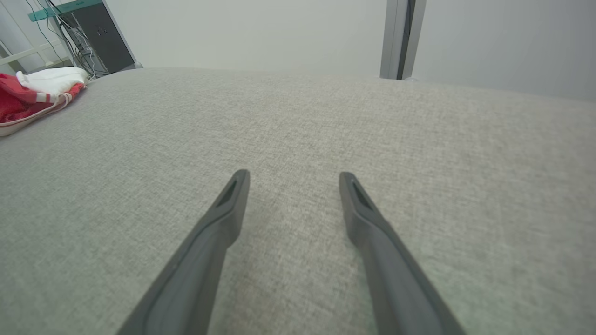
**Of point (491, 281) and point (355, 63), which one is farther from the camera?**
point (355, 63)

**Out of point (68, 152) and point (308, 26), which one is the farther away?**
point (308, 26)

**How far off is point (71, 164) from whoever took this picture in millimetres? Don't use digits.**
one hundred sixty-six millimetres

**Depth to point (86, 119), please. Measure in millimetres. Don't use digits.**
two hundred thirty-one millimetres

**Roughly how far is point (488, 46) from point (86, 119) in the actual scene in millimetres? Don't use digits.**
six hundred six millimetres

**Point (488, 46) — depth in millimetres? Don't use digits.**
three hundred ninety-four millimetres

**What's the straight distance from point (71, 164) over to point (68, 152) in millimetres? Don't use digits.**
twenty-five millimetres

